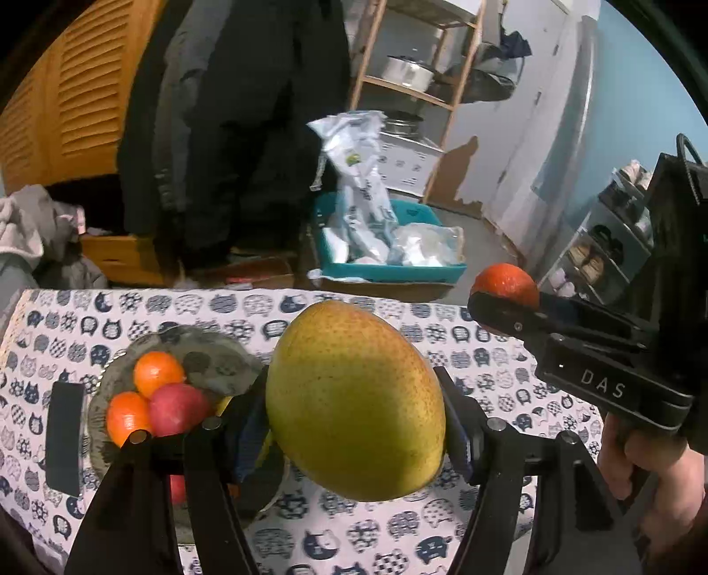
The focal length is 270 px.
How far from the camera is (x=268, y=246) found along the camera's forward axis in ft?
2.58

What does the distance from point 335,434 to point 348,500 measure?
22.5 cm

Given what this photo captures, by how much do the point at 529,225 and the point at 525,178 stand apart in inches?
13.00

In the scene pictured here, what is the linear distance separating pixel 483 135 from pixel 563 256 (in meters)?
0.93

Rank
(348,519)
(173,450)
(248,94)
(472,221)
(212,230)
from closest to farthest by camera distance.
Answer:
(173,450) → (348,519) → (248,94) → (212,230) → (472,221)

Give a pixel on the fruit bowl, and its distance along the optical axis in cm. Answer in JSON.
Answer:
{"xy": [221, 354], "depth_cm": 31.6}

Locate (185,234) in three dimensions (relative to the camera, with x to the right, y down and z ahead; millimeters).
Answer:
(-347, -133, 476)

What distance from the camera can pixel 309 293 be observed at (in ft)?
1.29

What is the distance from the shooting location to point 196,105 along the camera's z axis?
0.32m

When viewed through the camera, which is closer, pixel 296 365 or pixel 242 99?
pixel 296 365

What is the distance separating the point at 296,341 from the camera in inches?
3.16

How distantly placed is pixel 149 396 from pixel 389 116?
35.89 inches

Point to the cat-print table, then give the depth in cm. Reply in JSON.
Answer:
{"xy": [258, 305], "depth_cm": 36.9}

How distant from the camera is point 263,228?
644mm

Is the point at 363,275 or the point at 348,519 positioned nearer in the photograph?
the point at 348,519

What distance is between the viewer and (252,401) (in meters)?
0.08

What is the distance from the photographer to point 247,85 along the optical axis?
0.33 meters

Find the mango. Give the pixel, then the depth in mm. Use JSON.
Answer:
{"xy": [354, 412], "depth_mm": 68}

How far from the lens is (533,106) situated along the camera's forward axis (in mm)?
1165

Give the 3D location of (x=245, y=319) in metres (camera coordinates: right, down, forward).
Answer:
(-0.147, 0.029, 0.354)
